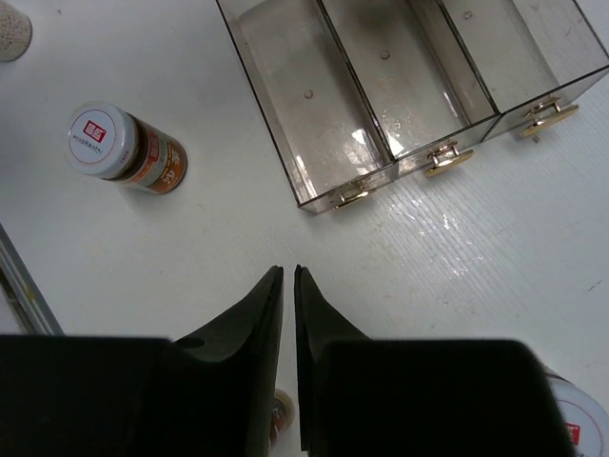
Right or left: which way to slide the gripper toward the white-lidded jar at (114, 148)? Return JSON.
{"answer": "left"}
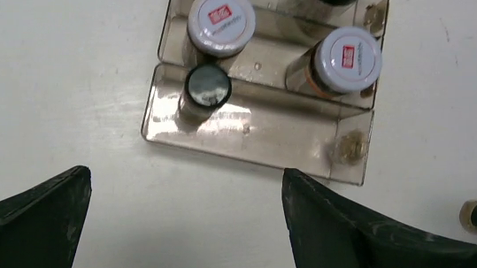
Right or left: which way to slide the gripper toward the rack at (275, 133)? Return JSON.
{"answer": "right"}
